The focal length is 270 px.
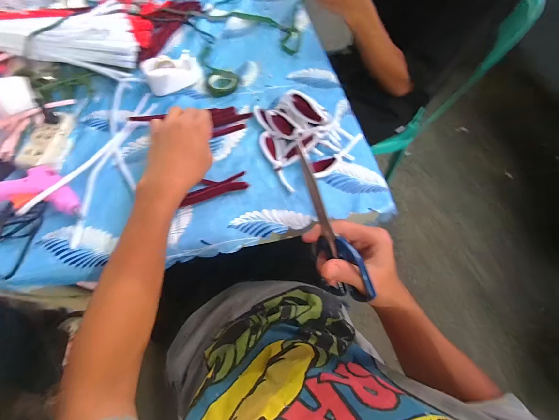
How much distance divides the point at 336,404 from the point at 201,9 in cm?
79.5

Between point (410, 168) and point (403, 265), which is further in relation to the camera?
point (410, 168)

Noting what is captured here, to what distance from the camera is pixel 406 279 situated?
3.692 ft

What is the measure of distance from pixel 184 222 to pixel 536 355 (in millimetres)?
1370

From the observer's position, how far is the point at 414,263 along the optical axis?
110.9cm

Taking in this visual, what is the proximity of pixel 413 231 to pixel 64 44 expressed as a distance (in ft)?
3.907

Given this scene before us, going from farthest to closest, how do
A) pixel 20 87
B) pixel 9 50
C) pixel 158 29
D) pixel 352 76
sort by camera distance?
pixel 352 76 → pixel 158 29 → pixel 9 50 → pixel 20 87

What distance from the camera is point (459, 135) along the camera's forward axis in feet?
5.003

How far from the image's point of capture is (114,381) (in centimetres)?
28.6

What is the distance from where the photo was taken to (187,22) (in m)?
0.615

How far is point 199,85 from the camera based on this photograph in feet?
1.690

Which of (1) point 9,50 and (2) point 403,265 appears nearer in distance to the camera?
(1) point 9,50

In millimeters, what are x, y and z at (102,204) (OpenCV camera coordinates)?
(-266, -8, 400)

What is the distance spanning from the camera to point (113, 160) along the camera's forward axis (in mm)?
435

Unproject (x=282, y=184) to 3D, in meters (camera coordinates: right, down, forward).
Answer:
(0.005, -0.039, 0.424)

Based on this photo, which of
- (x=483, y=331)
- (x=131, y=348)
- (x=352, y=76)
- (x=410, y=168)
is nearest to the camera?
(x=131, y=348)

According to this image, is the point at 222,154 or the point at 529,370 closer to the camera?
the point at 222,154

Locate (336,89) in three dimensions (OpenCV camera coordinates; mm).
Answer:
(110, -236, 538)

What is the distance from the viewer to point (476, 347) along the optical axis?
98.1cm

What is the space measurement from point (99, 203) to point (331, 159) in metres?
0.365

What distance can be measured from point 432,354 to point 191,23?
764 mm

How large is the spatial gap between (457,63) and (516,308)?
920 millimetres

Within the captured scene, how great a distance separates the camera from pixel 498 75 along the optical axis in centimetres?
128.6
